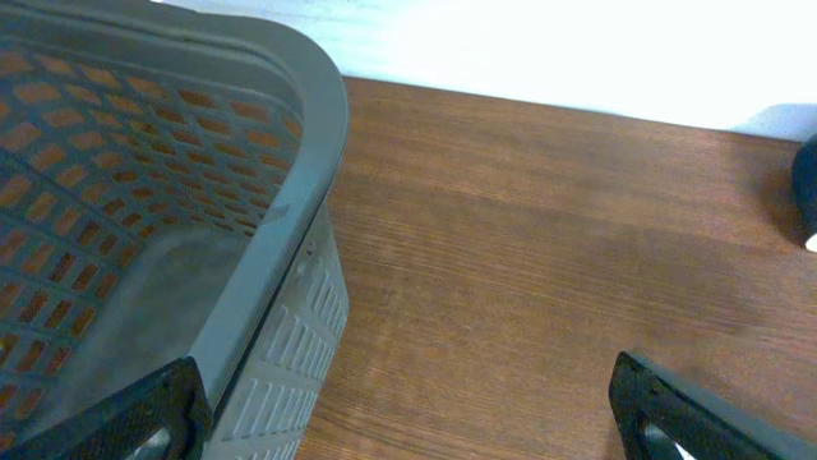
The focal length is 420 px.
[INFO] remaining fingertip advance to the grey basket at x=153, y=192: 0.309 m
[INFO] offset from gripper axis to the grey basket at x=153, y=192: 0.251 m left, then 0.071 m down
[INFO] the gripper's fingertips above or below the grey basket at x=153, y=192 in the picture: below
